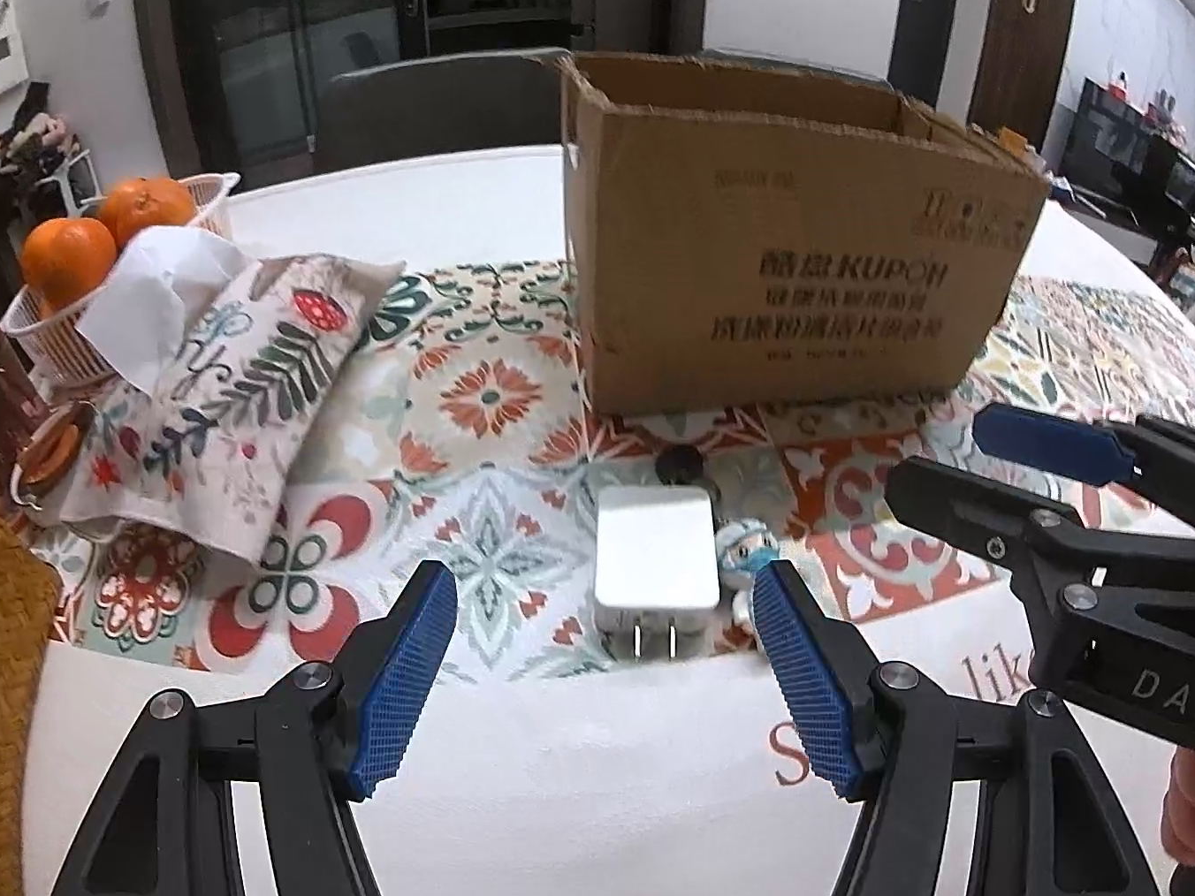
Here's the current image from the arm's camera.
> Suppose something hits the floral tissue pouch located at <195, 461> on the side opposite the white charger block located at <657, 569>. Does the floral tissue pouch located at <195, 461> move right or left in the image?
right
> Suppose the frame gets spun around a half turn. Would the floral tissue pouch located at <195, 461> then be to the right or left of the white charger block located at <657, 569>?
right
